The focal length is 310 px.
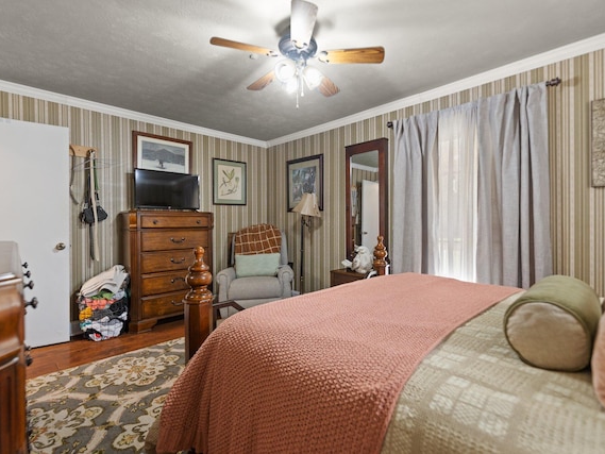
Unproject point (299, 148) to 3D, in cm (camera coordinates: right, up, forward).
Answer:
(-4, 114, 449)

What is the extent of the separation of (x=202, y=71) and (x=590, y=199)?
318 centimetres

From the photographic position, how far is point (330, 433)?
2.55 feet

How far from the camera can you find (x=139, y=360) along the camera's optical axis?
2.58 m

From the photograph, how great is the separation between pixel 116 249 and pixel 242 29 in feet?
9.24

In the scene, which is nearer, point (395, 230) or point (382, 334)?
point (382, 334)

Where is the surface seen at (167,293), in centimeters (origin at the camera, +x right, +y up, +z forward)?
(-152, -76, 353)

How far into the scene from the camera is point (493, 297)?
1.55 m

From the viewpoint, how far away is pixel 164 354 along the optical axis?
270cm

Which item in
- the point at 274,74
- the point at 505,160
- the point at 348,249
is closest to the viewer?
the point at 274,74

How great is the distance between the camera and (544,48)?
227cm

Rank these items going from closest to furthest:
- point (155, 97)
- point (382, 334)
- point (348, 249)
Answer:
1. point (382, 334)
2. point (155, 97)
3. point (348, 249)

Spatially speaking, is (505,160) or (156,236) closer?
(505,160)

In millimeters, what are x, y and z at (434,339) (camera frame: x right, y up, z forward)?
(427, -365, 991)

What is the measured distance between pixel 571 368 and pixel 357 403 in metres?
0.55

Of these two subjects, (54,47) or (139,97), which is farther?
(139,97)

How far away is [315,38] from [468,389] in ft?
7.43

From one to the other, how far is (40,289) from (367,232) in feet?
10.8

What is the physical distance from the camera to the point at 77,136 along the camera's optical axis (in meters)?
3.34

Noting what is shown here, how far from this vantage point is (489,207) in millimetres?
2587

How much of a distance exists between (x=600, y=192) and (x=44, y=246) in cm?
458

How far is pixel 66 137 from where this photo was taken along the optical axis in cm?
300

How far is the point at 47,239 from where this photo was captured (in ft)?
9.54
